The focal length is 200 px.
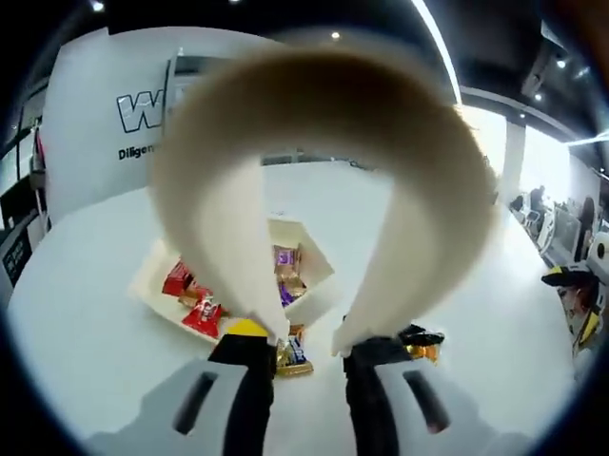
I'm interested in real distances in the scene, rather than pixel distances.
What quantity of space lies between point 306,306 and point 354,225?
0.746ft

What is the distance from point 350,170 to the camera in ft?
2.97

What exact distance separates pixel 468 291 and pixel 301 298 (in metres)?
0.23

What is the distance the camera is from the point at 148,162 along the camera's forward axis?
1.58 metres

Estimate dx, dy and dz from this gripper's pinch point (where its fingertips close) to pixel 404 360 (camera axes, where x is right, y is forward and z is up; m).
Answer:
(0.039, -0.067, 0.000)

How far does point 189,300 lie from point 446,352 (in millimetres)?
232

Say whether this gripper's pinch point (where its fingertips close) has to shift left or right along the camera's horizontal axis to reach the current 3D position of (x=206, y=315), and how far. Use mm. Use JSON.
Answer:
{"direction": "left", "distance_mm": 74}

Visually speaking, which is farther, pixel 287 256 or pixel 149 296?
pixel 287 256

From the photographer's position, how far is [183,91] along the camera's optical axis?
121.1 centimetres

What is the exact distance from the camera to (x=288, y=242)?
24.2 centimetres

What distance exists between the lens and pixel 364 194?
55.0 cm

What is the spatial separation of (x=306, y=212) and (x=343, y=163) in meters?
0.84

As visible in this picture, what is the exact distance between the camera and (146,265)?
0.496ft

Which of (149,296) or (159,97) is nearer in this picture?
(149,296)

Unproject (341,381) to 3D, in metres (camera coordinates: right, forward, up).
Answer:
(0.023, 0.113, -0.110)

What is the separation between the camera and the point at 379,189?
62.2 cm

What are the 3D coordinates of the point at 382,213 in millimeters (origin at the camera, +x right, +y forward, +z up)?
(162, 424, 34)

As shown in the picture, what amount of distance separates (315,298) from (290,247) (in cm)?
8.6

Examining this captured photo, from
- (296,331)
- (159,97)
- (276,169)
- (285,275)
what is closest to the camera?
(296,331)

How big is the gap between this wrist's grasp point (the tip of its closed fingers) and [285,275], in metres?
0.06

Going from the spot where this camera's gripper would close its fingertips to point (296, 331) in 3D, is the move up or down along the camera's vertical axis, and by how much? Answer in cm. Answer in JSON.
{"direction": "down", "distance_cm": 2.9}

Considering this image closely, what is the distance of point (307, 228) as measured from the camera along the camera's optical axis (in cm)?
33.1

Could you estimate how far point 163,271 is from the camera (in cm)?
17.4

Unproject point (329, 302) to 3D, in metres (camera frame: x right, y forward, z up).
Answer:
(0.020, 0.187, -0.072)

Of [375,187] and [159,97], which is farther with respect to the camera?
[159,97]

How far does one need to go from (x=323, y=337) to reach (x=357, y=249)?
6.18 inches

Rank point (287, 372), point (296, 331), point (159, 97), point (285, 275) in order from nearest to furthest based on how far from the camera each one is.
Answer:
point (287, 372)
point (296, 331)
point (285, 275)
point (159, 97)
